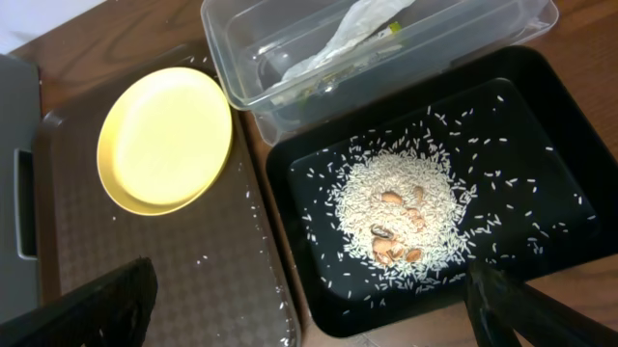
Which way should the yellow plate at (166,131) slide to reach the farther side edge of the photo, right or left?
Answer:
right
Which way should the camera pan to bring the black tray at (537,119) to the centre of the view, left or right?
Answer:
right
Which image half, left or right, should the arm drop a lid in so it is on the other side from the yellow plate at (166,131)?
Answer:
right
